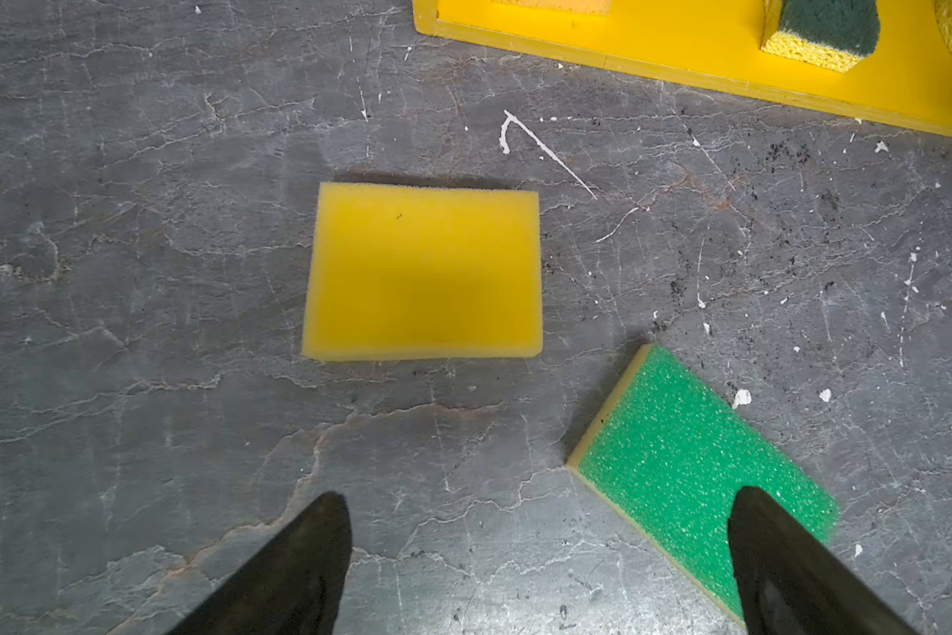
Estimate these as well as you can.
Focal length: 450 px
> If this image were projected onto a thin screen and watched from behind the screen, would the yellow sponge seen at (425, 282) appear to the right or left of the green sponge seen at (670, 452)?
right
> If the green sponge seen at (670, 452) were moved slightly rightward in the frame, would it get farther from the yellow sponge seen at (425, 282) in the image?
yes
